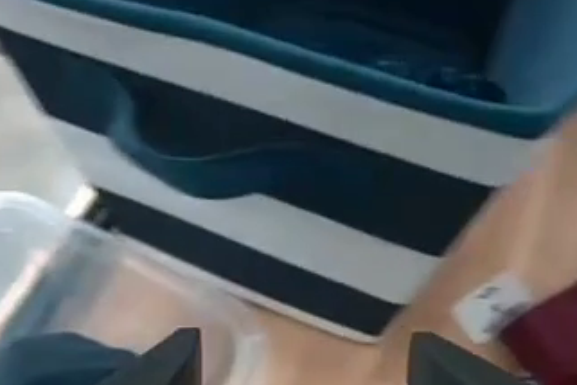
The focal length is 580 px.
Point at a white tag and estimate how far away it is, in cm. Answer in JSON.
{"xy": [495, 304], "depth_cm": 44.7}
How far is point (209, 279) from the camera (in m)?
0.452
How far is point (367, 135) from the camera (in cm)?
22.5
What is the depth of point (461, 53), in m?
0.527
